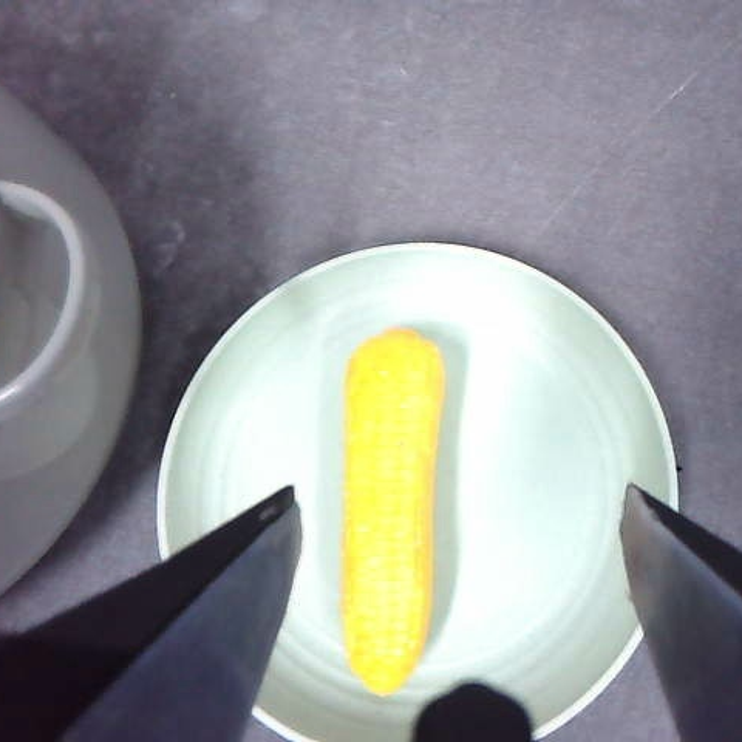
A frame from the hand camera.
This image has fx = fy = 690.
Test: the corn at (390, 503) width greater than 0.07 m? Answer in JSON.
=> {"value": false}
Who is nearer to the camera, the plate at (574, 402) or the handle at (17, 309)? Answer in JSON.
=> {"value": "handle"}
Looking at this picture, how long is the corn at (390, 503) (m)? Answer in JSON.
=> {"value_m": 0.135}
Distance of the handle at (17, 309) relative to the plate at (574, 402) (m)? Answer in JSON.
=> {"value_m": 0.202}
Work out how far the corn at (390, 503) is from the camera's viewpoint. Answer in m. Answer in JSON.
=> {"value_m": 0.255}
